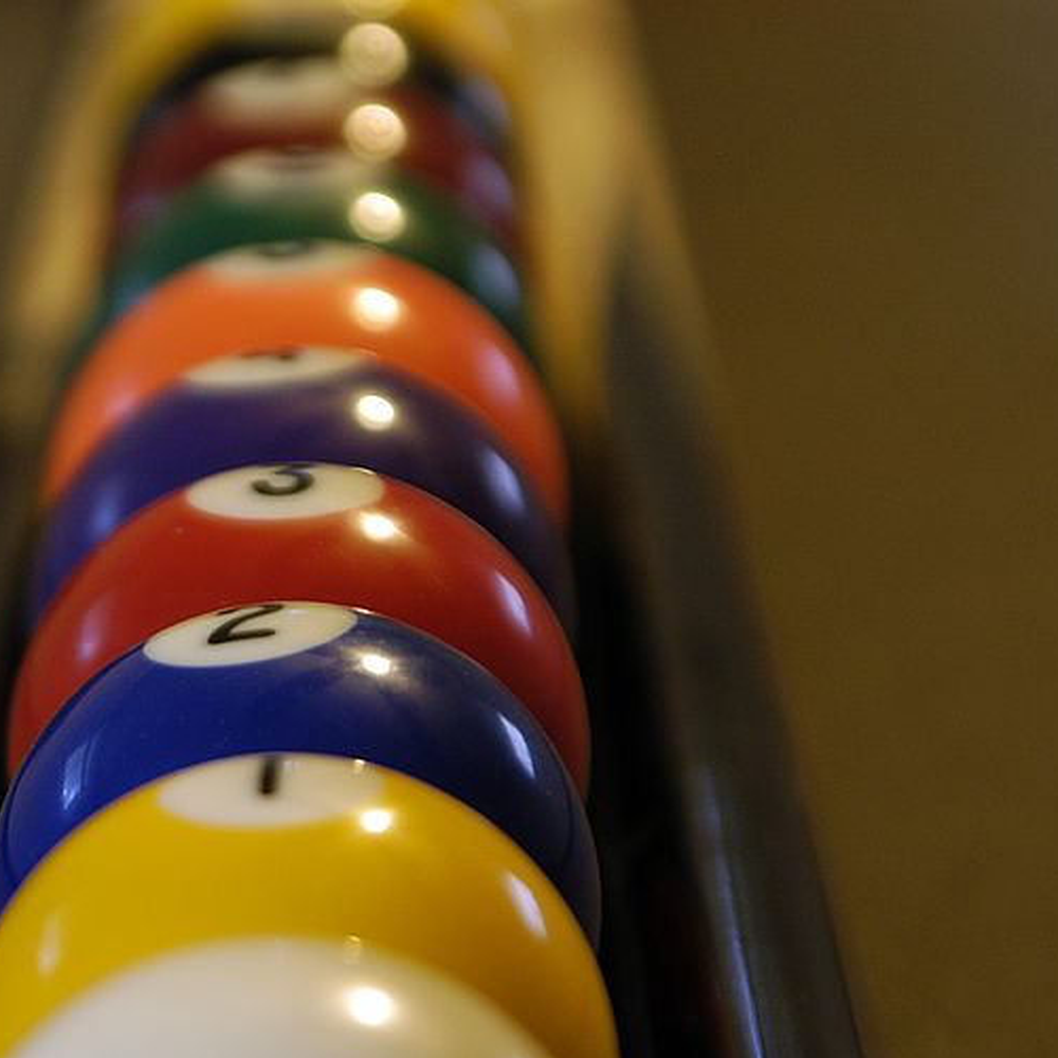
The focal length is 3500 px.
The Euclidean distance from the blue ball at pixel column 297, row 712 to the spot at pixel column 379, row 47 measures 20.4 cm.
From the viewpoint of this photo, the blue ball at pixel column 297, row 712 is 31.3 cm away.
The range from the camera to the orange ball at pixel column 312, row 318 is 39.8 cm.
